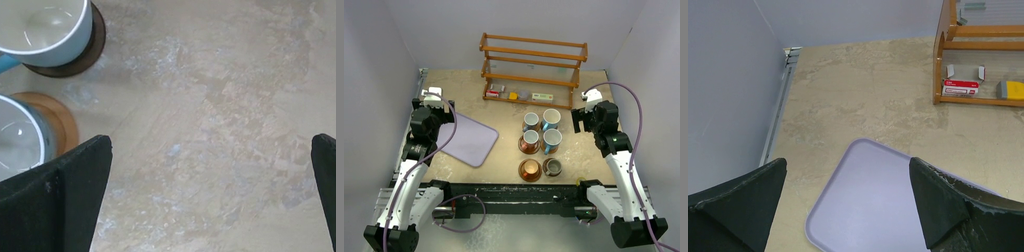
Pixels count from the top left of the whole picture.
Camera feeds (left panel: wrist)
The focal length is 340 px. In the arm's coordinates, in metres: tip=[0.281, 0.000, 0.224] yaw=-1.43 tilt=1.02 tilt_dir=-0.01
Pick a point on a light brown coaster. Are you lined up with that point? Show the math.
Light brown coaster: pixel (63, 119)
Spot straight below the gripper: (163, 141)
Offset right in the image ≈ -0.099 m
Offset up in the image ≈ 0.021 m
Image right, in the arm's axes = (cos(yaw), sin(yaw)) = (cos(-1.43), sin(-1.43)) = (0.140, -0.990)
Image up, in the arm's axes = (-sin(yaw), cos(yaw)) = (0.990, 0.140)
Move = offset right · image right + offset up · image up = -0.099 · (0.140, -0.990) + 0.021 · (0.990, 0.140) = (0.007, 0.101) m
Goal = tip + move = (0.281, 0.000) + (0.007, 0.101) = (0.288, 0.101) m
Distance to move = √(0.007² + 0.101²) = 0.101 m
Lined up (within 0.02 m)? 0.101 ≥ 0.02, so no
